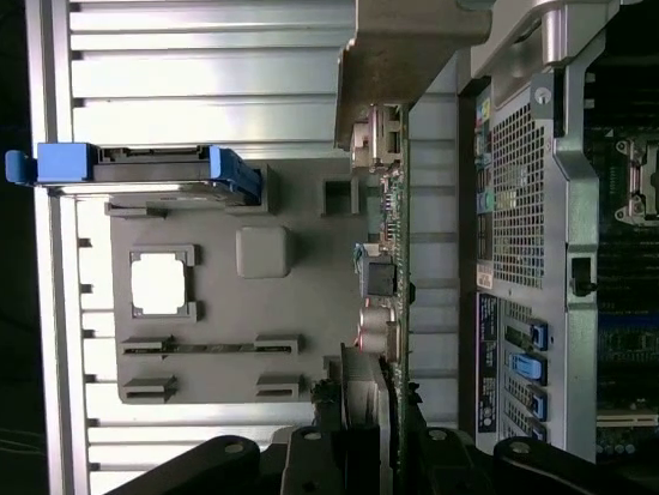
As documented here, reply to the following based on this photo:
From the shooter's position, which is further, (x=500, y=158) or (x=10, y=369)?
(x=10, y=369)

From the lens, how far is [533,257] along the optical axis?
10.97 inches

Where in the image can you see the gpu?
(392,270)

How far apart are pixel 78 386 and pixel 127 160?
26.1 centimetres

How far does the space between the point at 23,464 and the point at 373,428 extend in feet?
5.115

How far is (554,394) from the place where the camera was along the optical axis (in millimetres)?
251

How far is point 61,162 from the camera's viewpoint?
0.249 metres

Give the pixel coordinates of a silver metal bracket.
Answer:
(399, 43)

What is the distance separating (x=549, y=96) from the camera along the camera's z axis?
0.251m

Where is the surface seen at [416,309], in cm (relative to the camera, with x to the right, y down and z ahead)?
(7.6, 5.4, 40.8)

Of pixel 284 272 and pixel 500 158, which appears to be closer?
pixel 284 272

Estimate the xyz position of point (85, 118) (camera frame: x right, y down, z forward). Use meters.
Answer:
(-0.211, -0.112, 0.413)

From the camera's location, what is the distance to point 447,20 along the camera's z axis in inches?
3.57

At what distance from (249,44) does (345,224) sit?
0.174 meters

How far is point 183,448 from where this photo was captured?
1.362ft

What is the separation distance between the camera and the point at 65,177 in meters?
0.250

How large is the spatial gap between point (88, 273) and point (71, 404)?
118 millimetres

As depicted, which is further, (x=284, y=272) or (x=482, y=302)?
(x=482, y=302)

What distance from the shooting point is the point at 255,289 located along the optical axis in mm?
405
